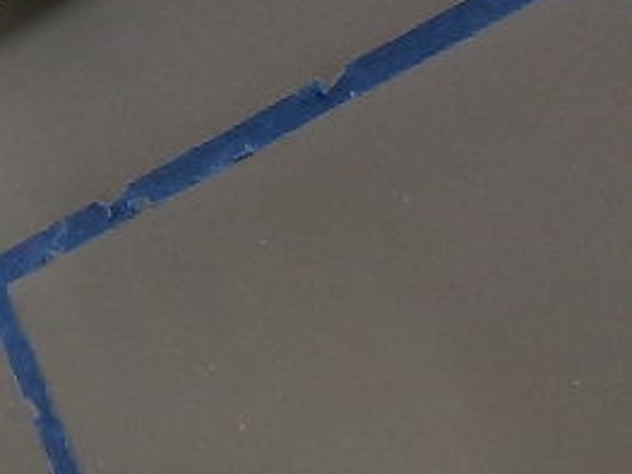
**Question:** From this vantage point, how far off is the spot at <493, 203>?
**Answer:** 310 millimetres

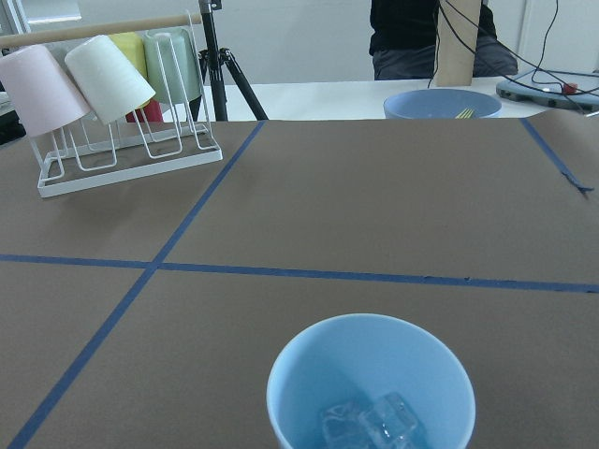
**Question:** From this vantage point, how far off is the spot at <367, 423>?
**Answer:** 198 millimetres

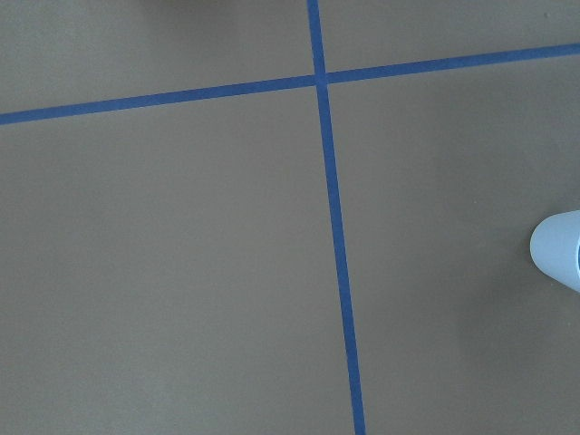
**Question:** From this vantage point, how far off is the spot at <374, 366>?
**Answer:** 387 millimetres

